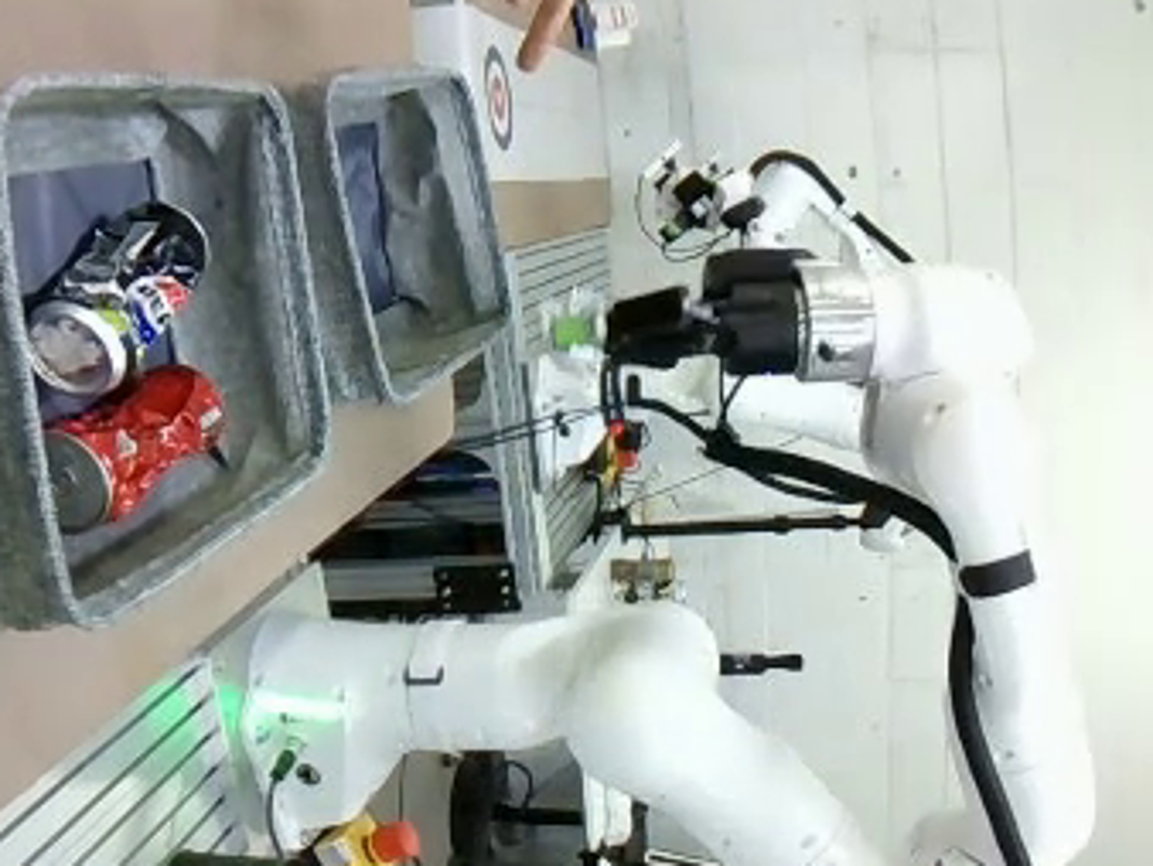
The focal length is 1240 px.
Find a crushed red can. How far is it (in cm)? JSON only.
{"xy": [114, 455], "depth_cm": 54.2}
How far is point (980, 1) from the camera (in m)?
3.262
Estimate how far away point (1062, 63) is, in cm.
324.7
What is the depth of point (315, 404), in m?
0.702
